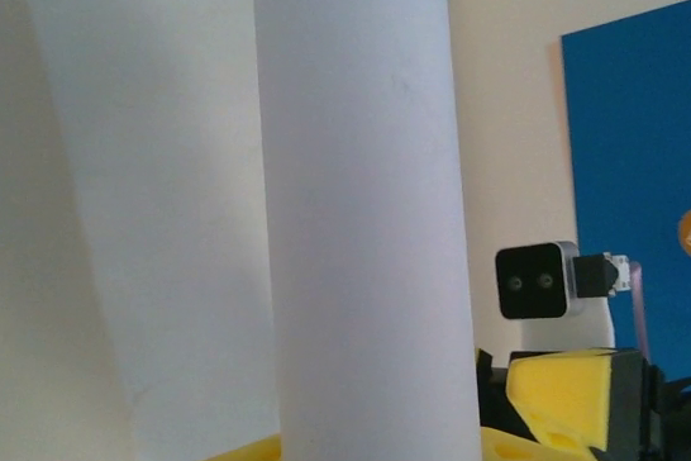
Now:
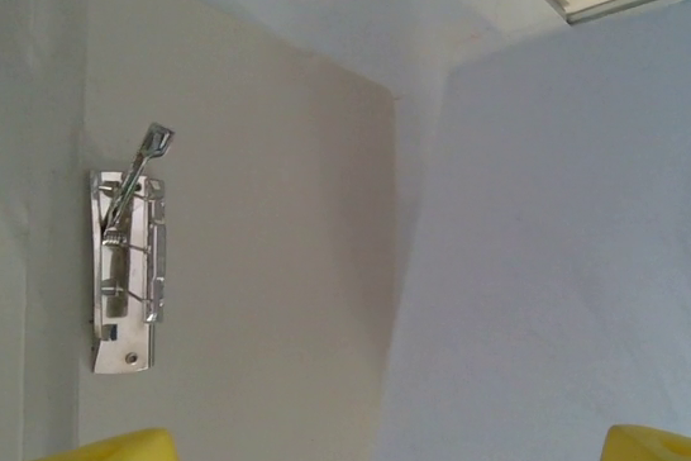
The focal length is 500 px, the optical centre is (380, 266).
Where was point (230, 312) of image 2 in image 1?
out of view
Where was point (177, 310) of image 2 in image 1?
out of view
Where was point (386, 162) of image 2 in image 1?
[35, 96]
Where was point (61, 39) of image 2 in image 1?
out of view
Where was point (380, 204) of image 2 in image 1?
[35, 170]
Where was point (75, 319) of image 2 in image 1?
out of view
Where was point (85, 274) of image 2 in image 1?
out of view
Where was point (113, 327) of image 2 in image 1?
out of view
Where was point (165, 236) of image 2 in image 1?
out of view
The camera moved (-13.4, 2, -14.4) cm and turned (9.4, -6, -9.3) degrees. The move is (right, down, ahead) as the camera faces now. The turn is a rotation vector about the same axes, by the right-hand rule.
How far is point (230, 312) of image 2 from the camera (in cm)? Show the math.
In image 1: out of view, so can't triangulate
Estimated depth: about 29.9 cm
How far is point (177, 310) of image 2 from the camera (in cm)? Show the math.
In image 1: out of view, so can't triangulate
Estimated depth: about 27.4 cm
